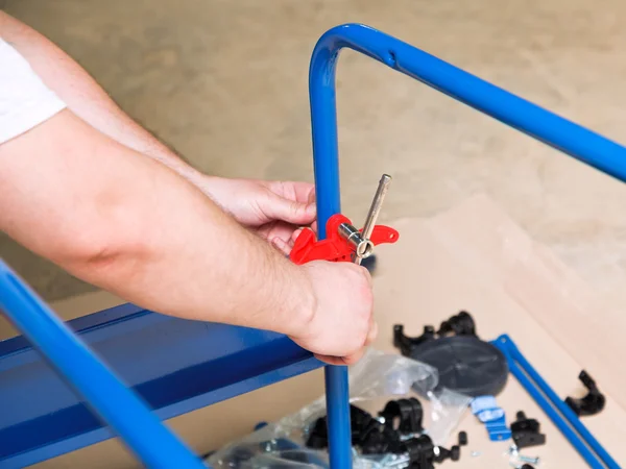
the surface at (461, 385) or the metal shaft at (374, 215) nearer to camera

metal shaft at (374, 215)

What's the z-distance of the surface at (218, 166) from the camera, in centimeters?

190

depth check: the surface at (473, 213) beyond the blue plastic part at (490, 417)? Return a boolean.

True

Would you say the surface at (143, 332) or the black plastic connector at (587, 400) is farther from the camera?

black plastic connector at (587, 400)

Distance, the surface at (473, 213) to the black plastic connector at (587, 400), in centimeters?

42

